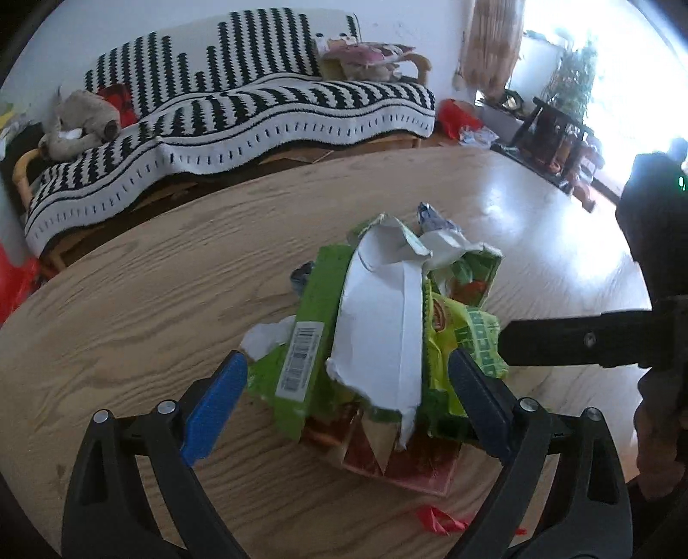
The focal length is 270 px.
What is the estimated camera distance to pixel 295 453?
0.435 feet

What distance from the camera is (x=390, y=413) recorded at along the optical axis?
0.097m

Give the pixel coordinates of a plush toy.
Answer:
(82, 121)

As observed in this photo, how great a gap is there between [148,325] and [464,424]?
9.52 inches

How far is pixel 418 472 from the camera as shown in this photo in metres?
0.100

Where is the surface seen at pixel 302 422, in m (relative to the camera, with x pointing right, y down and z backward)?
(-0.019, 0.064, -0.105)

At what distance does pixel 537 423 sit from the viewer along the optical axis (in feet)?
0.176

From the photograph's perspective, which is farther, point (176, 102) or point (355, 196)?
point (176, 102)

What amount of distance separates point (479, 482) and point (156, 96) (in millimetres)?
1419

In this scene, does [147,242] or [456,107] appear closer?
[147,242]

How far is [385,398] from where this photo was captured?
98 mm

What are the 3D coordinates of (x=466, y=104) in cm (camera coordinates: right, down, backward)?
(105.3, -151.3, -176.3)

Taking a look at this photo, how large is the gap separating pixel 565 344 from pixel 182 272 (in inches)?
11.29

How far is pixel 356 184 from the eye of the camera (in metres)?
0.336

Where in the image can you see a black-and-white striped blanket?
(258, 108)

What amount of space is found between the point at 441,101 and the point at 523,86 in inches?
43.06

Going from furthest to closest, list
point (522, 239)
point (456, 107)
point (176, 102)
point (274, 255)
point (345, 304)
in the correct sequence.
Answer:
1. point (456, 107)
2. point (176, 102)
3. point (522, 239)
4. point (274, 255)
5. point (345, 304)

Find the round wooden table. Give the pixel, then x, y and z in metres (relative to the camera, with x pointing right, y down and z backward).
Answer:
[129,301], at (-0.211, 0.023, -0.195)

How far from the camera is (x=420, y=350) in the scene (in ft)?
0.373

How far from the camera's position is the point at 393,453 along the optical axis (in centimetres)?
10.4
